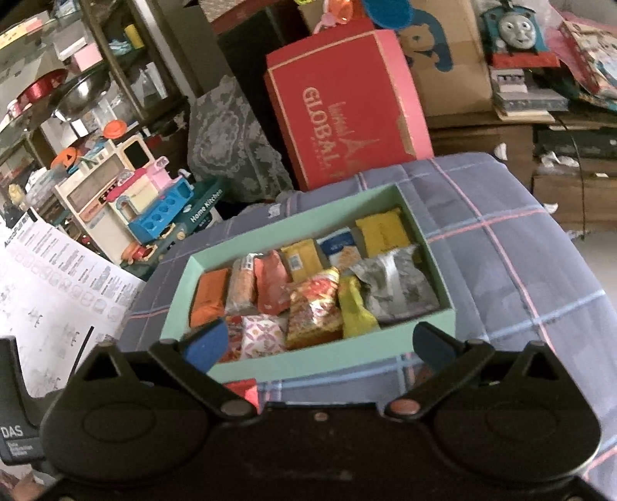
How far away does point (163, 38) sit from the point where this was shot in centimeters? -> ~99.8 centimetres.
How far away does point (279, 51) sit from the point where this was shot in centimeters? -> ~57.6 centimetres.
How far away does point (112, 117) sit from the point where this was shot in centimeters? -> ~93.5 centimetres.
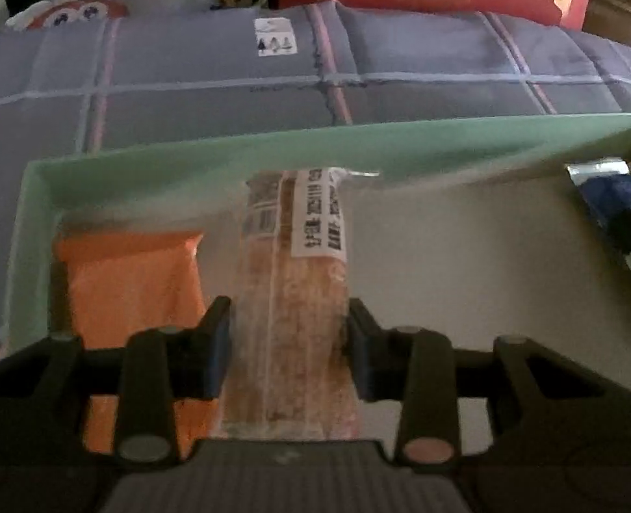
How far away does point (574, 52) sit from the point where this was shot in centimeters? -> ~36.5 centimetres.
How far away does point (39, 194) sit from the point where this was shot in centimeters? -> ~18.7 centimetres.
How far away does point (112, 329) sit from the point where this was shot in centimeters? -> ~18.8 centimetres.
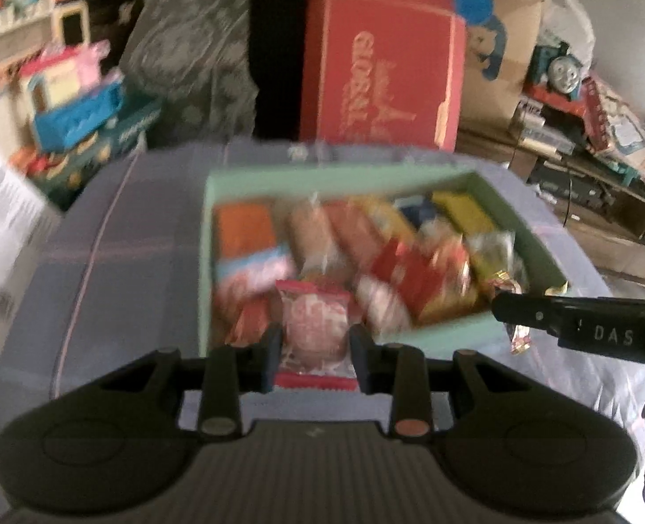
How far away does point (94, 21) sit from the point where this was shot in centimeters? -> ~76.6 centimetres.
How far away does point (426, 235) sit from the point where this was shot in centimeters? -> ~39.4 centimetres.
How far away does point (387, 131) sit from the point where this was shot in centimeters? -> ~64.8 centimetres.
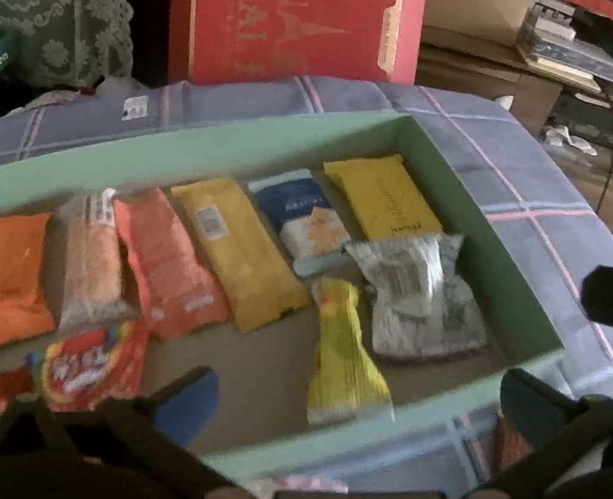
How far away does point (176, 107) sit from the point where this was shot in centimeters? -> ~44.5 centimetres.
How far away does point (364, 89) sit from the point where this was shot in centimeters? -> ~50.6 centimetres.
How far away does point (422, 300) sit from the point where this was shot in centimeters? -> ~27.4 centimetres.
